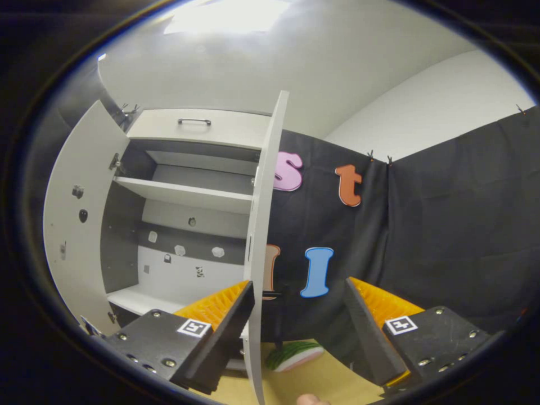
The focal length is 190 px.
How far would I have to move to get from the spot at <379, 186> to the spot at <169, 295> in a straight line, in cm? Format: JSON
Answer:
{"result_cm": 131.6}
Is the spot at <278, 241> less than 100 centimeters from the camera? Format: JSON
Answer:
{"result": true}
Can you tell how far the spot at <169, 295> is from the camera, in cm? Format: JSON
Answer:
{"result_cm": 58.2}
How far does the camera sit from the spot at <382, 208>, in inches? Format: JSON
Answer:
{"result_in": 36.2}
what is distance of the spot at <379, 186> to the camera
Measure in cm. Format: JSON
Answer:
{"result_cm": 98.0}
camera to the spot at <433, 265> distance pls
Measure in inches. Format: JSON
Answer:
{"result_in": 20.5}
